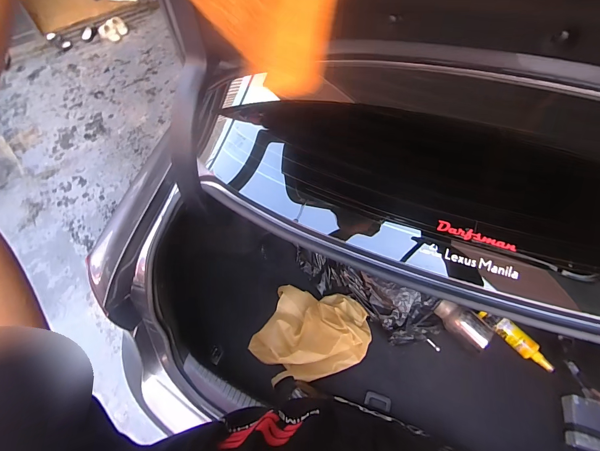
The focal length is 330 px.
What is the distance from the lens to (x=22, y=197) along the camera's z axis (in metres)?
1.941

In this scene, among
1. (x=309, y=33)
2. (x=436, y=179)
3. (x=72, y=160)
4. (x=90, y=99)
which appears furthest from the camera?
(x=90, y=99)

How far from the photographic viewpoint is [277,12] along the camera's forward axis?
18.4 centimetres

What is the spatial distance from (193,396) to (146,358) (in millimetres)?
147

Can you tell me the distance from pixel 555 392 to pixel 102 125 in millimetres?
2680

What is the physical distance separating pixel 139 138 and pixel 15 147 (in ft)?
2.600

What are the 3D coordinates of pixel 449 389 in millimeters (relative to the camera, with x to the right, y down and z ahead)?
(424, 466, 928)

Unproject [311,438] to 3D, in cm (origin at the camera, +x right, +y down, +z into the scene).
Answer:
(2.9, 51.2, 78.6)

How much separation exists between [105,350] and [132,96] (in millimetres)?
1776

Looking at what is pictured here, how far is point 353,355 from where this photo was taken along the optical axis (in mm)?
943

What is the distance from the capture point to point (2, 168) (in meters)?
2.041

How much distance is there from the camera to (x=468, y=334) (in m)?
0.949

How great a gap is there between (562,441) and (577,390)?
0.137 meters

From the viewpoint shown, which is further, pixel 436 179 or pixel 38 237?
pixel 38 237

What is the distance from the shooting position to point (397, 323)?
3.079 feet

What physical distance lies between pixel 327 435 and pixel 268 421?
2.180 feet

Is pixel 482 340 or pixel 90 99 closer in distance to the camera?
pixel 482 340

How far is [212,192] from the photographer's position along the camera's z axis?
0.663 m

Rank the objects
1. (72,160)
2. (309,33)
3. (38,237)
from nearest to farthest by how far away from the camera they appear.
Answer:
(309,33) < (38,237) < (72,160)

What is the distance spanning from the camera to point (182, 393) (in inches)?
31.57

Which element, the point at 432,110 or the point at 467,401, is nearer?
the point at 432,110

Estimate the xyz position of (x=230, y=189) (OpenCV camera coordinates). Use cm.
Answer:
(-14.7, -7.7, 68.8)

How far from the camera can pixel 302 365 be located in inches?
36.27
